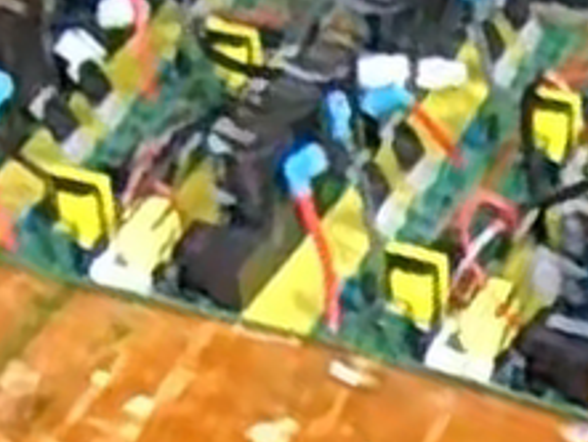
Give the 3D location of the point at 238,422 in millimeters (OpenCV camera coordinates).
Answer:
(-19, 71, 664)

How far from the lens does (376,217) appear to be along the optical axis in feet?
2.431

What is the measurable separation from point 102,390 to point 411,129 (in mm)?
176

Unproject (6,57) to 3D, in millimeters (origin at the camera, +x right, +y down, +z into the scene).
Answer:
(-120, -69, 805)

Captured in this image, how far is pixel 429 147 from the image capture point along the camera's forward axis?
2.596 ft

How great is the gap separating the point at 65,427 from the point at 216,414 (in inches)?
2.08

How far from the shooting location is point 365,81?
77.0 cm

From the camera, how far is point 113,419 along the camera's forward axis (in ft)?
2.185

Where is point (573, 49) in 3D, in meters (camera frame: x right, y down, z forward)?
(0.128, -0.079, 0.852)

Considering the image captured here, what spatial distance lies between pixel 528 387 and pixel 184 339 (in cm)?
13.3

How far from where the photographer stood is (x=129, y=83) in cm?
85.2

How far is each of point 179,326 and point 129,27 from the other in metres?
0.202

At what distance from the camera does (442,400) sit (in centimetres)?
66.1

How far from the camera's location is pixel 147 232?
0.737 meters

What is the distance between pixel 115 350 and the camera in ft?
2.304

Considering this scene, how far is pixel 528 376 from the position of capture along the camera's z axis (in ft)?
2.158
